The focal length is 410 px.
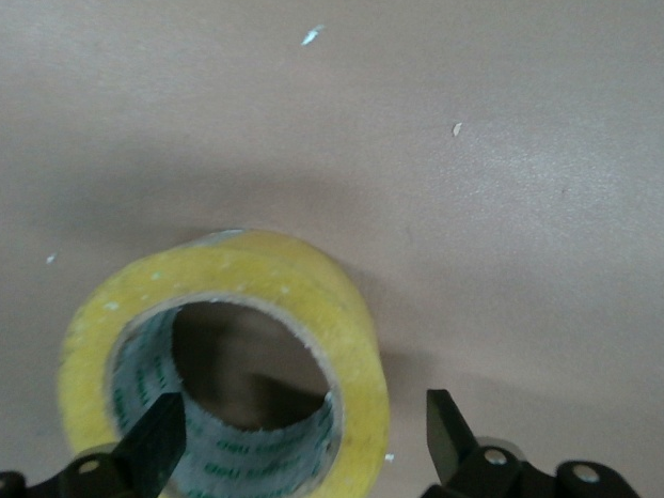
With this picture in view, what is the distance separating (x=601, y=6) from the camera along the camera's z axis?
0.478 feet

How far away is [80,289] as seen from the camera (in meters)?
0.176

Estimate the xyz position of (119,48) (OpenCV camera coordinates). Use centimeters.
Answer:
(-8.2, -7.7, 15.8)

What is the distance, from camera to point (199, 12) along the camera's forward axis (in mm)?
154

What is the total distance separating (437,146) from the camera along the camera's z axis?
6.16 inches

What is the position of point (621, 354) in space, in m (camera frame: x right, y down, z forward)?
(0.117, 0.043, 0.165)

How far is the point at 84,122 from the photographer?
16.4 centimetres

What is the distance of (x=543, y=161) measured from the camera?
0.155 meters

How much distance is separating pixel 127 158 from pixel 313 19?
0.090 meters

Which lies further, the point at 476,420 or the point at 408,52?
the point at 476,420

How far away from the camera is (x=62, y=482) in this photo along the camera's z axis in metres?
0.098

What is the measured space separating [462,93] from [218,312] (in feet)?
0.428

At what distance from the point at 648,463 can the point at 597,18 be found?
0.178 meters

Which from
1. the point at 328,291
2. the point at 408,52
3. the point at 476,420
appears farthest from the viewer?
the point at 476,420

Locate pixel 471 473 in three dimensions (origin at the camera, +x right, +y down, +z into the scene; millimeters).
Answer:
(33, 54, 98)

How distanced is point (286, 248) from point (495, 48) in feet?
0.346

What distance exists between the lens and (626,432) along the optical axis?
0.170 meters

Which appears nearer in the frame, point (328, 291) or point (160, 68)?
point (328, 291)

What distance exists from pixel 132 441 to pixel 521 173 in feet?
0.521

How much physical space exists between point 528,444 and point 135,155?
203 millimetres

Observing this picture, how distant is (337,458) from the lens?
0.137m

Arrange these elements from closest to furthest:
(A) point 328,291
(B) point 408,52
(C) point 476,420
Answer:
(A) point 328,291, (B) point 408,52, (C) point 476,420

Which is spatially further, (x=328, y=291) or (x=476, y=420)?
(x=476, y=420)
